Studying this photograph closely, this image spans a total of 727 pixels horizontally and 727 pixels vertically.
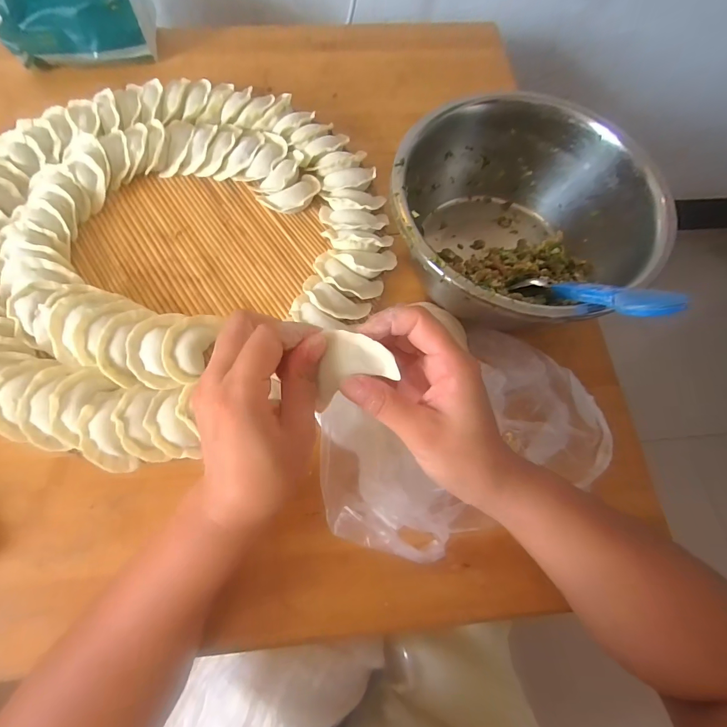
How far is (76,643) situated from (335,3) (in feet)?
2.60

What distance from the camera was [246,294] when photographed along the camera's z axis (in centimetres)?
35.4

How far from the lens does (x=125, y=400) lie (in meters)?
0.30

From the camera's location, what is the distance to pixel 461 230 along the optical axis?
16.00 inches

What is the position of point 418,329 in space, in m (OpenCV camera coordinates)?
(0.031, -0.019, 0.224)

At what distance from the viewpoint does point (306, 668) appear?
1.078 feet

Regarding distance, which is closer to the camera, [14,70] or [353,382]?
[353,382]

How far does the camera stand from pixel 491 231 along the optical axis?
1.344ft

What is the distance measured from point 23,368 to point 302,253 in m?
0.24

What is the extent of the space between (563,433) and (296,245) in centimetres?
28.5

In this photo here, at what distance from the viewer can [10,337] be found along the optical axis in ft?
1.03

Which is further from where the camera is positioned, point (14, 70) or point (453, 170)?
point (14, 70)

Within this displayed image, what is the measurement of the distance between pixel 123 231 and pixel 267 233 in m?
0.14

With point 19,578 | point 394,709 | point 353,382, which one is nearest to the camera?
point 353,382

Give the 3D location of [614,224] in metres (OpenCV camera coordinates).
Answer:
(0.222, -0.123, 0.354)

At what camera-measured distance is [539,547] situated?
0.24m

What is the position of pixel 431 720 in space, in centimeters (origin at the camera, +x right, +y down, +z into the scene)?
(6.5, 34.1, 38.0)

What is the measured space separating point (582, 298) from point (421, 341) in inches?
5.28

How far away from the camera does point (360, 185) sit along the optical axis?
0.38 metres

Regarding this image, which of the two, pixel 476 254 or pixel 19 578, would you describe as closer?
pixel 19 578

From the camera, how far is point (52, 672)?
21.7 cm

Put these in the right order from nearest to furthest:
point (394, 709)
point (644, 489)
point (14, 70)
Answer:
point (644, 489) → point (394, 709) → point (14, 70)

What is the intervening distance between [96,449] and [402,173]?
1.022ft
